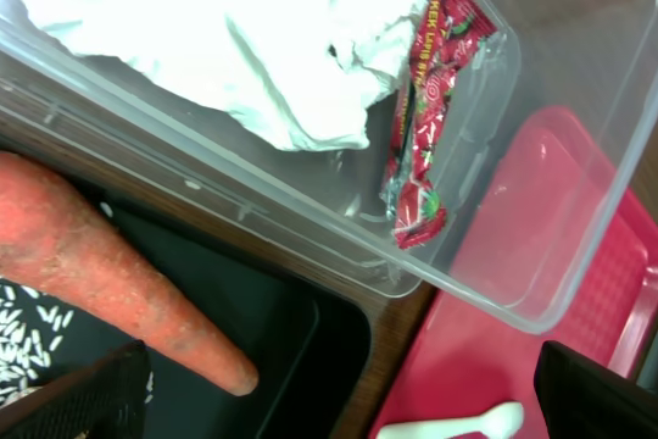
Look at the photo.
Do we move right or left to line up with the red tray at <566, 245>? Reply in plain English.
The answer is right.

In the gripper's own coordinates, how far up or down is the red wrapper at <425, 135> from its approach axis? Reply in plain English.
Moving 2.0cm up aligns it.

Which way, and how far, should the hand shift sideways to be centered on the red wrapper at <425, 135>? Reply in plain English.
Something like 4.3cm to the right.

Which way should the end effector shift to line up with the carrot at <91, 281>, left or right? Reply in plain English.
Left.

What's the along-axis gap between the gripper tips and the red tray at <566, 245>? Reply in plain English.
Approx. 7.5cm.

